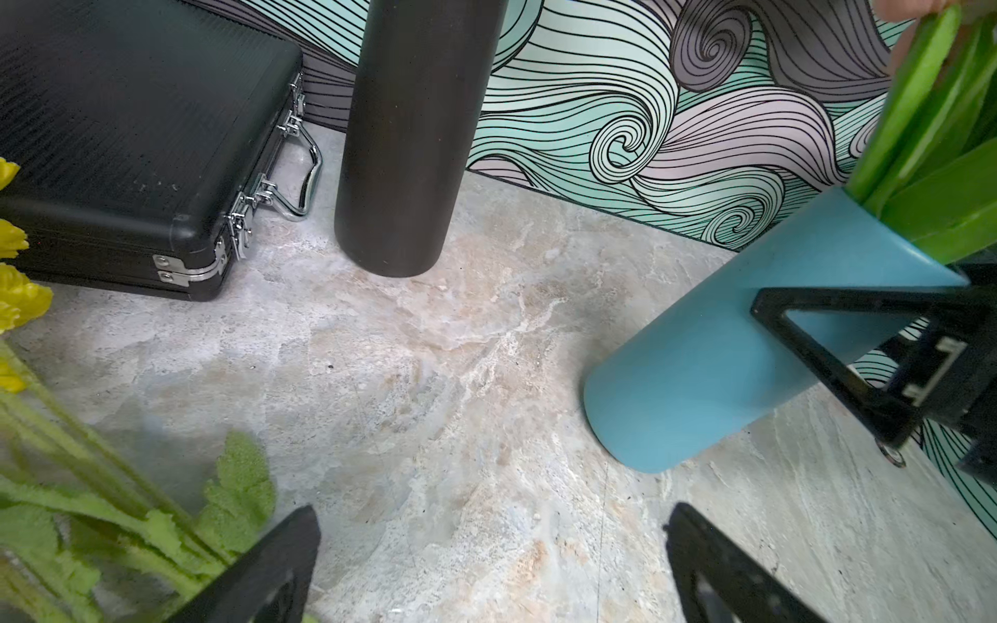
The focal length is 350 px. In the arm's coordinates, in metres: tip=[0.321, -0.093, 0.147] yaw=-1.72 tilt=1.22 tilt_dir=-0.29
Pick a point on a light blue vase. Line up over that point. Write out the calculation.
Light blue vase: pixel (701, 373)
Where the gripper would land: (400, 586)
Offset right in the picture ≈ 0.160 m
Offset up in the picture ≈ 0.101 m
Picture right, in the arm's axes = (cos(yaw), sin(yaw)) = (cos(-1.72), sin(-1.72)) = (-0.149, -0.989)
Picture up, in the arm's axes = (-sin(yaw), cos(yaw)) = (0.989, -0.149)
Move = offset right × picture right + offset up × picture up = 0.160 × (-0.149, -0.989) + 0.101 × (0.989, -0.149) = (0.076, -0.173) m
Goal = tip + move = (0.321, -0.093) + (0.076, -0.173) = (0.397, -0.266) m
Distance to move = √(0.076² + (-0.173)²) = 0.189 m
Lined up already (within 0.02 m)? 0.189 ≥ 0.02, so no
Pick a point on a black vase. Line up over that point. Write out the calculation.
Black vase: pixel (427, 50)
Where the gripper would land: (400, 586)
Offset right in the picture ≈ -0.052 m (as if seen from straight overhead; perspective puts the point's pixel right of the landing spot)
Offset up in the picture ≈ 0.221 m
Picture right, in the arm's axes = (cos(yaw), sin(yaw)) = (cos(-1.72), sin(-1.72)) = (-0.149, -0.989)
Picture up, in the arm's axes = (-sin(yaw), cos(yaw)) = (0.989, -0.149)
Move = offset right × picture right + offset up × picture up = -0.052 × (-0.149, -0.989) + 0.221 × (0.989, -0.149) = (0.226, 0.018) m
Goal = tip + move = (0.321, -0.093) + (0.226, 0.018) = (0.547, -0.075) m
Distance to move = √(0.226² + 0.018²) = 0.227 m
Lined up already (within 0.02 m)? 0.227 ≥ 0.02, so no
